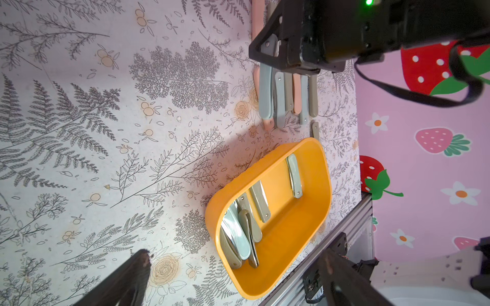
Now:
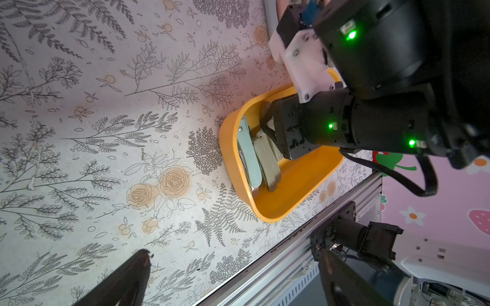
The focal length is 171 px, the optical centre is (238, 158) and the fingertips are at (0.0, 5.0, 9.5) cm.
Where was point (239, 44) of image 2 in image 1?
[220, 125]
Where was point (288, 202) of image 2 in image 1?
[276, 269]
